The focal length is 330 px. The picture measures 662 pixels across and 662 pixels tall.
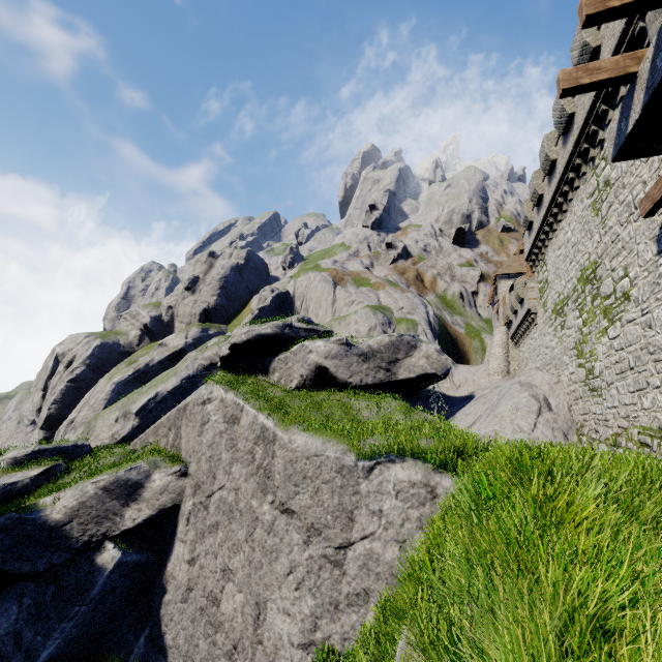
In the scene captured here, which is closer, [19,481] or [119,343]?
[19,481]

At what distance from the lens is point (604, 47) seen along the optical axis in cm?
1259

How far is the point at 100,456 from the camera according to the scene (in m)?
26.8

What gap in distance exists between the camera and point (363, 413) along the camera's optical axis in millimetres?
21375

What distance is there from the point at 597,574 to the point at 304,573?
1474cm

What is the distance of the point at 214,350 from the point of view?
132 feet

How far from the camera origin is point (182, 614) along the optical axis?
68.6 ft

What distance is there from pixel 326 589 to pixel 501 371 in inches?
1041

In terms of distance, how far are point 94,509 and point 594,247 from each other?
32191 mm

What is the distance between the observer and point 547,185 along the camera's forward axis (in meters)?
20.2

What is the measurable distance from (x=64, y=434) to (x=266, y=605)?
4695 centimetres

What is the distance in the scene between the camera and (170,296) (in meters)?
66.6

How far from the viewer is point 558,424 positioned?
18172mm

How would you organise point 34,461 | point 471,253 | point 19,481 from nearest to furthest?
point 19,481 < point 34,461 < point 471,253

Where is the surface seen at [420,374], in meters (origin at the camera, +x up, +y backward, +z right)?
(-3.72, -28.03, 7.58)

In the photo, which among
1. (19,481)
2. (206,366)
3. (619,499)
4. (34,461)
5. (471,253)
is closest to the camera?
(619,499)

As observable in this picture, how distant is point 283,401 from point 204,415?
591cm

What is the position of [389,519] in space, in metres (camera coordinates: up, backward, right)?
(-7.75, -13.59, 2.40)

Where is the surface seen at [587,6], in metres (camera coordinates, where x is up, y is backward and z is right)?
(6.10, -6.23, 4.82)

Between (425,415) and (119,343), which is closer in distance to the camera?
(425,415)

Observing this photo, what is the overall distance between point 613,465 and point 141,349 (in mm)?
64892

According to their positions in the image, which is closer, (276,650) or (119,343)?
(276,650)

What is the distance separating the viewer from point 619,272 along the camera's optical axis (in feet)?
42.5
